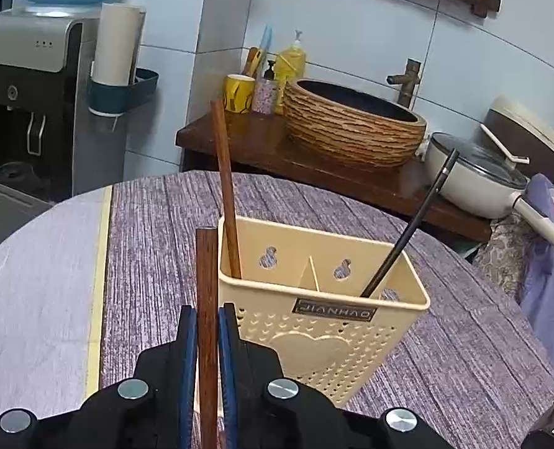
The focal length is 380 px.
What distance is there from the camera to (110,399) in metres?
0.070

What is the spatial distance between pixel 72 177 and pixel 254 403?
31.69 inches

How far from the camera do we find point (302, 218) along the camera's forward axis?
61.0cm

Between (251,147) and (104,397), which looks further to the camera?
(251,147)

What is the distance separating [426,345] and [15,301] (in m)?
0.462

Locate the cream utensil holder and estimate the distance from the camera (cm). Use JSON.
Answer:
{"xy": [321, 318], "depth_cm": 22.4}

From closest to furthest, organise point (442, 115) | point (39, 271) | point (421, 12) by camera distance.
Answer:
1. point (39, 271)
2. point (421, 12)
3. point (442, 115)

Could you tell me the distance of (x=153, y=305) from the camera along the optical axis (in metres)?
0.370

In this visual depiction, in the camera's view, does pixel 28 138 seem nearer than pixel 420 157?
Yes

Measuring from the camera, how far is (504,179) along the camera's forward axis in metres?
0.741

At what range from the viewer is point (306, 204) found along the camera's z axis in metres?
0.658

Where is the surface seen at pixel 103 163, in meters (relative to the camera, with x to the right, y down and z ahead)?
(-0.422, -0.152, 0.857)

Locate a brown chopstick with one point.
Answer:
(225, 188)

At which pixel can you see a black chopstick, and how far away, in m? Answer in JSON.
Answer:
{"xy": [411, 225], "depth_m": 0.277}

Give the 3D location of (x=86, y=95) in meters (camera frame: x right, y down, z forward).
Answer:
(-0.382, -0.267, 0.675)

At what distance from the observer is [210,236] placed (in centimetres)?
11.9

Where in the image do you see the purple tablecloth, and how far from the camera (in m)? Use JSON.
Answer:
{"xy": [454, 349], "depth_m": 0.427}

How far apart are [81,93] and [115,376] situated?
60.2 centimetres

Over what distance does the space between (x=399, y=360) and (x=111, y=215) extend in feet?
1.330

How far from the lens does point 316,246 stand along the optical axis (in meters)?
0.278

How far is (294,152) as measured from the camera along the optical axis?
34.43 inches
